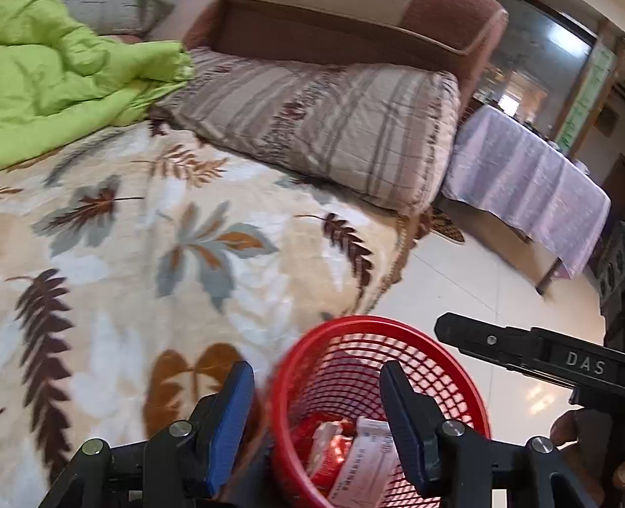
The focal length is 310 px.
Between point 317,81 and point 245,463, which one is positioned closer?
point 245,463

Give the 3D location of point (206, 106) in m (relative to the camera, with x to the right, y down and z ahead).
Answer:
(-0.210, -0.300, 0.550)

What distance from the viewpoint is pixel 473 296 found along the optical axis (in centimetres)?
124.8

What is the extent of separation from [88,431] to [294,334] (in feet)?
0.64

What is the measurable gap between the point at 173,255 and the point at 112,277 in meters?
0.07

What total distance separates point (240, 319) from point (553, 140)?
325.8 cm

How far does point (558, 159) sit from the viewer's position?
4.088ft

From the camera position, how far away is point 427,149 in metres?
0.46

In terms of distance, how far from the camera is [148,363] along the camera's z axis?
19.4 cm

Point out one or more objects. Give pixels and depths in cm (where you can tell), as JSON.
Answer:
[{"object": "purple cloth", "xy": [522, 178], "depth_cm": 140.9}, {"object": "green quilt", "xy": [16, 92]}, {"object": "red mesh basket", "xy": [420, 336]}]

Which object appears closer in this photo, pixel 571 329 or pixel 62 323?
pixel 62 323

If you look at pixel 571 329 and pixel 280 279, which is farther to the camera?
pixel 571 329

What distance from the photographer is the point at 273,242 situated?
0.35m

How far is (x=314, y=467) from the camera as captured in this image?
0.763 ft

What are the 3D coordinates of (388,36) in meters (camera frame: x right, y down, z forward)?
(0.158, -0.473, 0.537)

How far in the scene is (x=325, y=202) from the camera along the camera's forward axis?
18.24 inches

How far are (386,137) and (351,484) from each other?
1.569 feet

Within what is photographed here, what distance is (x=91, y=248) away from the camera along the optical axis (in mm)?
263
